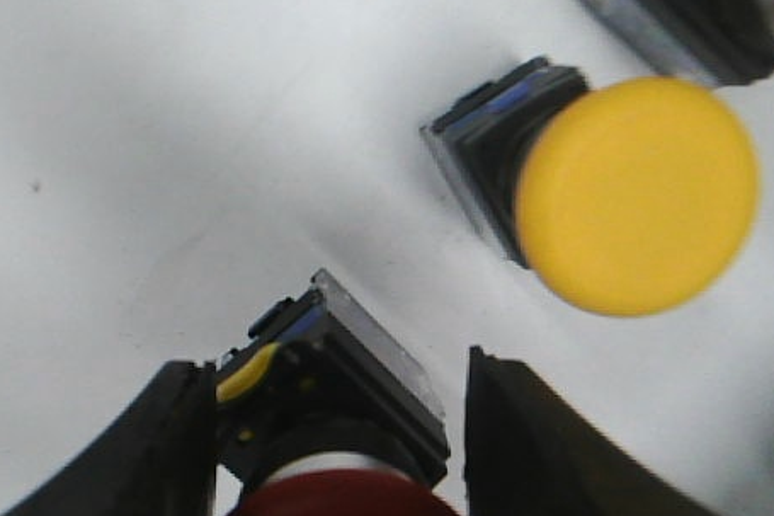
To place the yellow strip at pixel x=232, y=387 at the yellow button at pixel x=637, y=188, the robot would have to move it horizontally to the right in the image.
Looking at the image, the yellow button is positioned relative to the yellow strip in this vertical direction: up.
